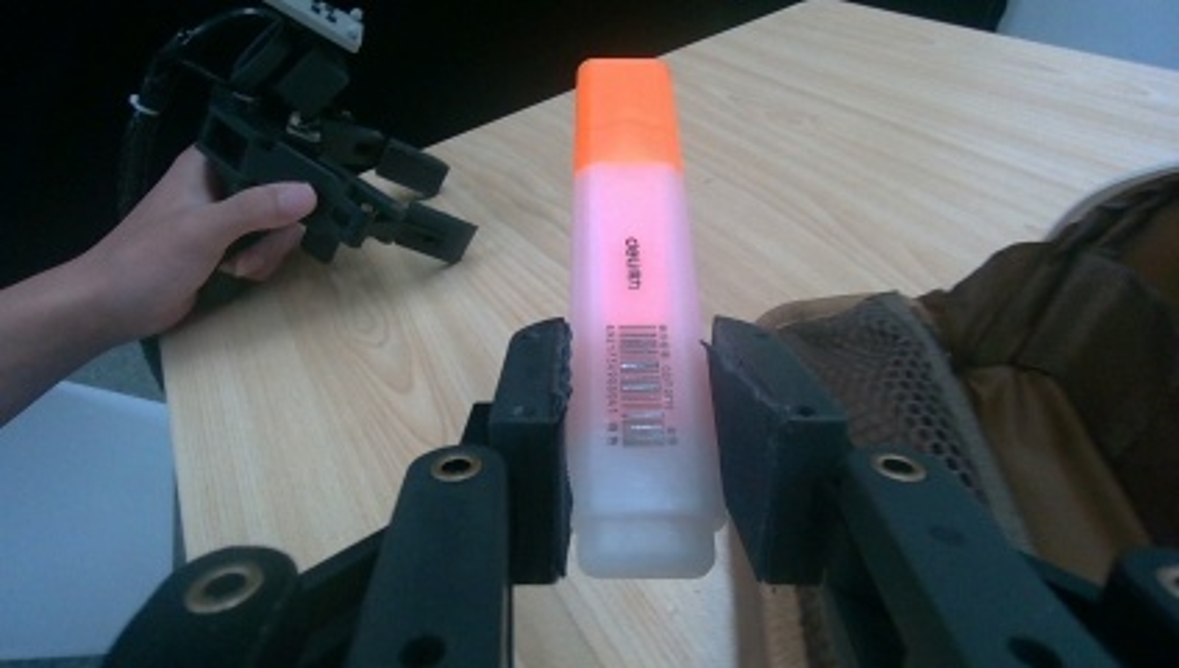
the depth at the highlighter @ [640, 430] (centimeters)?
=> About 8.4 centimeters
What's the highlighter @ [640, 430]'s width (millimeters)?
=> About 20 millimeters
